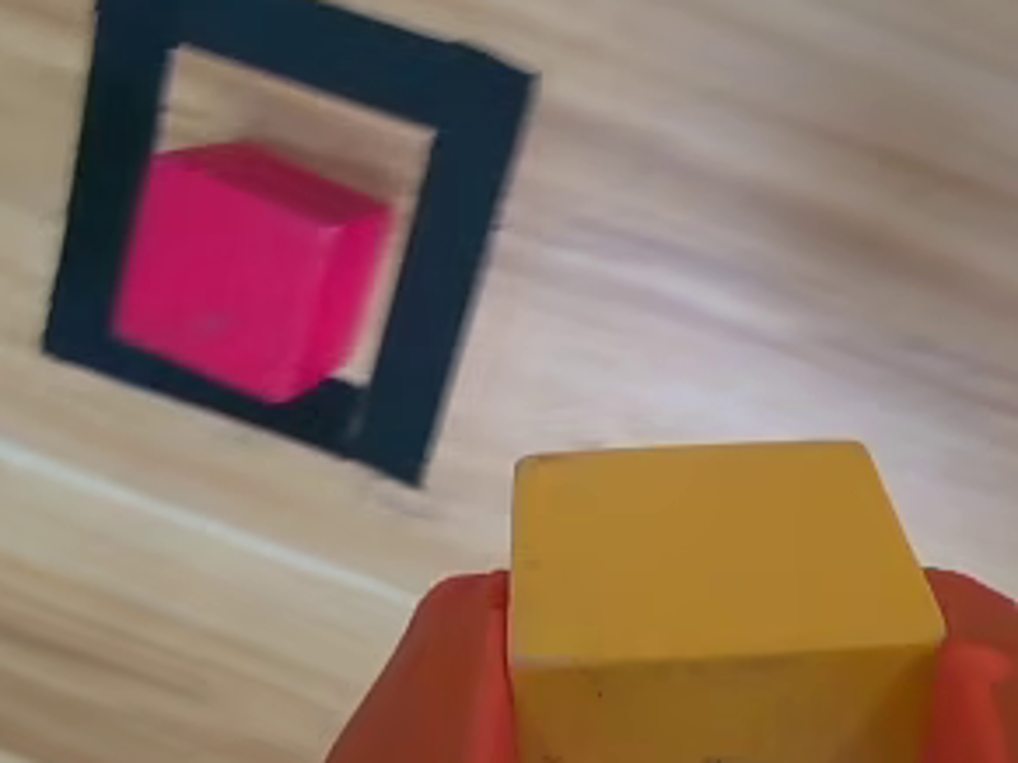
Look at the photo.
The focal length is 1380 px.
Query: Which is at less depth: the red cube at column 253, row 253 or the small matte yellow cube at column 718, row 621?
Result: The small matte yellow cube is closest.
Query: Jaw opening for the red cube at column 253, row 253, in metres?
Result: Approximately 0.05 m.
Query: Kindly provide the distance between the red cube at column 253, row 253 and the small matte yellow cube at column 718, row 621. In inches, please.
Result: approx 7 in
